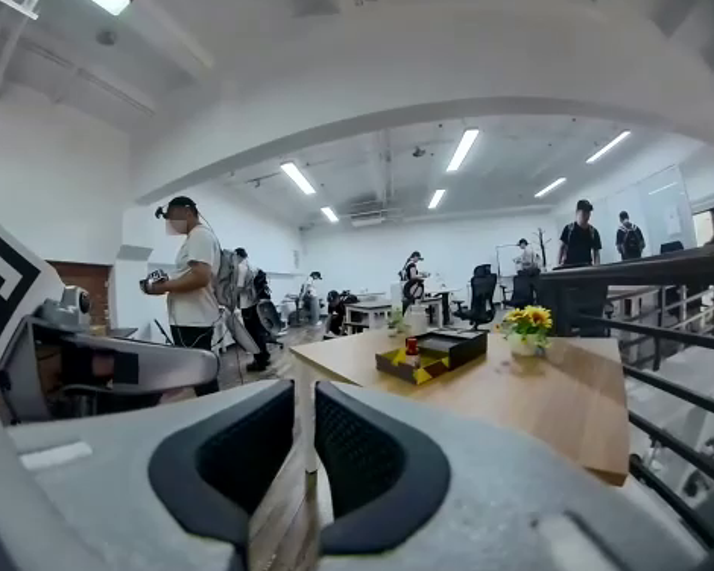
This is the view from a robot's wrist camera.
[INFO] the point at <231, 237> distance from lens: 3.78 meters
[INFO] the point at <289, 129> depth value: 1.40 meters
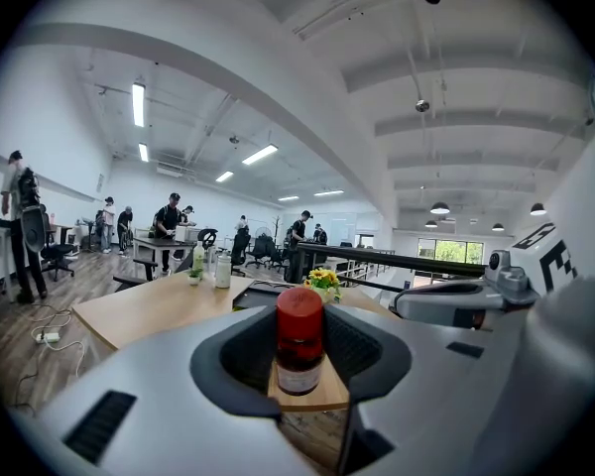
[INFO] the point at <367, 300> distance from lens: 0.77 meters
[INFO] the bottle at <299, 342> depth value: 0.09 meters
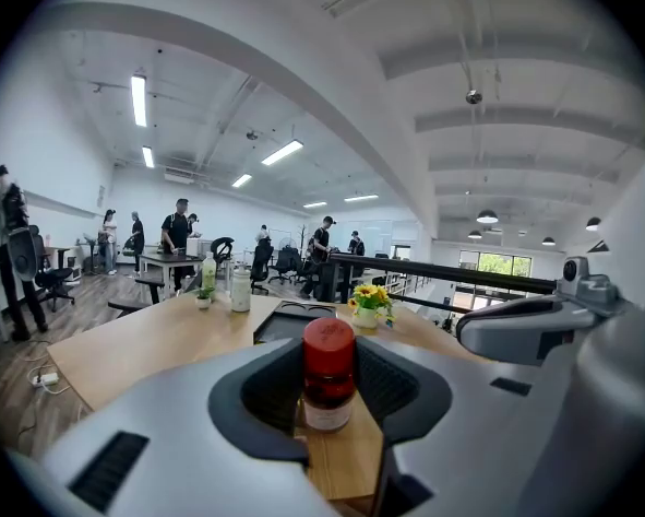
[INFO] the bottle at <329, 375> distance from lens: 0.08 meters
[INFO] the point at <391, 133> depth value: 1.85 meters
